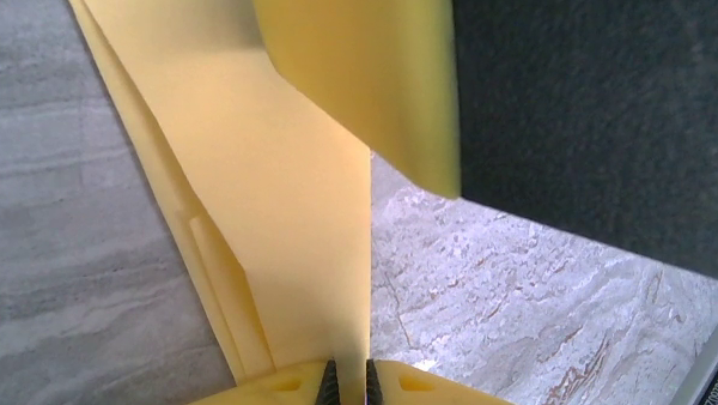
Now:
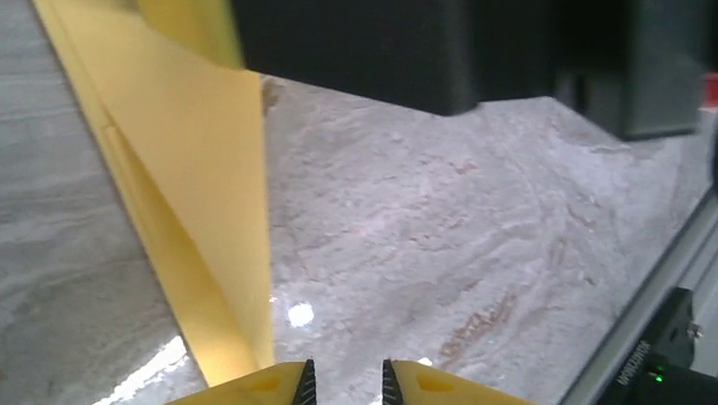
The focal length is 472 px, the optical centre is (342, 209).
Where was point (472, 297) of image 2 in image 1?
[569, 349]
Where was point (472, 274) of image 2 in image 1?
[571, 324]
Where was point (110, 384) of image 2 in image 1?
out of view
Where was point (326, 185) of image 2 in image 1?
[435, 231]
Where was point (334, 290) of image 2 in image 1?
[434, 358]
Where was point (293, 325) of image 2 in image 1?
hidden
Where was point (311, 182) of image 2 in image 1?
[419, 229]
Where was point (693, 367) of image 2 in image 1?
out of view
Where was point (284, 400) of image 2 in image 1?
on the gripper
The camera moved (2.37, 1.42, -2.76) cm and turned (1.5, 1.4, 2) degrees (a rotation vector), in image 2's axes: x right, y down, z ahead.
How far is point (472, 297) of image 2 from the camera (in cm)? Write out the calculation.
In image 1: (569, 349)
Lens distortion: small
With the camera's turn undone = (569, 349) rotated by (-1.5, -1.4, -2) degrees = (562, 353)
Disparity in x = 562 − 472 = 90 px
Pixels from centre = 562 − 342 = 220 px
Depth = (focal length × move right − pixels from centre × move ahead) / disparity = (472 × 2.37 − 220 × (-2.76)) / 90 = (1118.64 − (-607.2)) / 90 = 1725.84 / 90 = 19.2 cm
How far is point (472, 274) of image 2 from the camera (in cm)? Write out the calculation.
In image 1: (571, 324)
Lens distortion: small
With the camera's turn undone = (571, 324) rotated by (-1.5, -1.4, -2) degrees = (562, 328)
Disparity in x = 562 − 472 = 90 px
Pixels from centre = 562 − 342 = 220 px
Depth = (focal length × move right − pixels from centre × move ahead) / disparity = (472 × 2.37 − 220 × (-2.76)) / 90 = (1118.64 − (-607.2)) / 90 = 1725.84 / 90 = 19.2 cm
